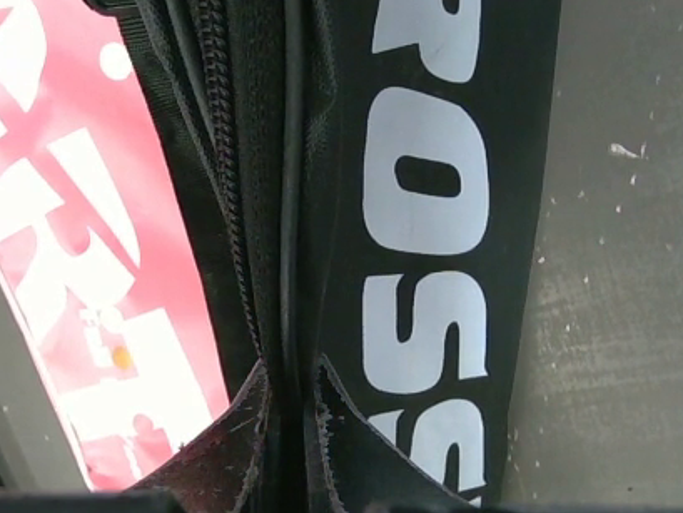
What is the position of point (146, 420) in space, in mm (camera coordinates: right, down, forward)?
(-95, 80, 312)

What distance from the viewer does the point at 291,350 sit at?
0.115m

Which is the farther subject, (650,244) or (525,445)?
(525,445)

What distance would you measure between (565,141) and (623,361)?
3.46 inches

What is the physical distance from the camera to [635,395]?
0.257 m

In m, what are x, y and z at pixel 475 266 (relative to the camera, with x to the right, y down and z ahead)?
(0.046, 0.004, 0.227)

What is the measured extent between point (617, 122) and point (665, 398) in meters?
0.106

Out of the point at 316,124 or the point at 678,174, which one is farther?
the point at 678,174

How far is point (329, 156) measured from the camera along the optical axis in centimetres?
10.9

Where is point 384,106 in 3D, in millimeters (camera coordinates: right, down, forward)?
(11, -40, 177)

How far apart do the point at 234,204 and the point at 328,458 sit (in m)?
0.044

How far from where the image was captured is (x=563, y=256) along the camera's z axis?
0.835ft

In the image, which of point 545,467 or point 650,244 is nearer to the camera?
point 650,244

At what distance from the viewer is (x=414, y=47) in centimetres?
18.3

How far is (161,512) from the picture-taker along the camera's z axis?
0.108 feet

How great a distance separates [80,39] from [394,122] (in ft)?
0.559

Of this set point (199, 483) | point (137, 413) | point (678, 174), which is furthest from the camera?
point (137, 413)

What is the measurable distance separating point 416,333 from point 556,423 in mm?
102

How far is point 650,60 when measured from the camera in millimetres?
230

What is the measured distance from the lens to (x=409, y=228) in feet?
0.633

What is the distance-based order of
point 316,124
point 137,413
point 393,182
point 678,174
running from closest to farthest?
point 316,124
point 393,182
point 678,174
point 137,413

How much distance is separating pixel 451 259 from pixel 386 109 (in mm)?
60

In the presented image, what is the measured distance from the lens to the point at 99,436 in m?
0.338
